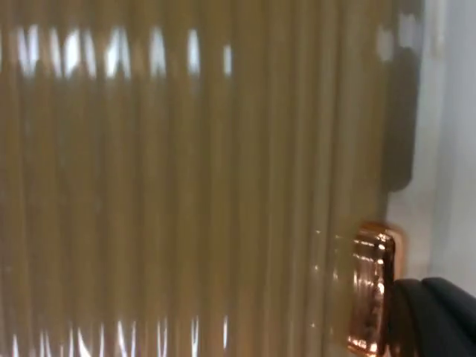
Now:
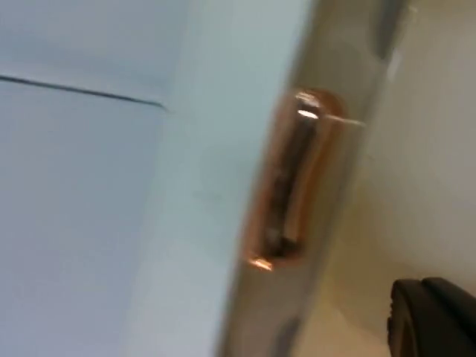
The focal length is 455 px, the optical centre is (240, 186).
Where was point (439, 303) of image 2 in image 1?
on the gripper
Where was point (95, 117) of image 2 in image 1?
out of view
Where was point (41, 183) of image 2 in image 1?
out of view
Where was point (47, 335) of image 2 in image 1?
out of view
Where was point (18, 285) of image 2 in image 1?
out of view
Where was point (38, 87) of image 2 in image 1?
out of view
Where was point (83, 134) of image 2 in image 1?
out of view
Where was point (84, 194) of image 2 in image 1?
out of view
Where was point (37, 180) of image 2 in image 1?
out of view
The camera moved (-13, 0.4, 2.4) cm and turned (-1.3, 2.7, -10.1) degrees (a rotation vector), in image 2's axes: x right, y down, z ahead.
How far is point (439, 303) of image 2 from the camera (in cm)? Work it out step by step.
Match in image 1: it moves with the camera, so can't triangulate
Depth ≈ 10.1 cm
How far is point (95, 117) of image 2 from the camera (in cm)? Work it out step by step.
Match in image 1: out of view, so can't triangulate
Depth ≈ 38.9 cm
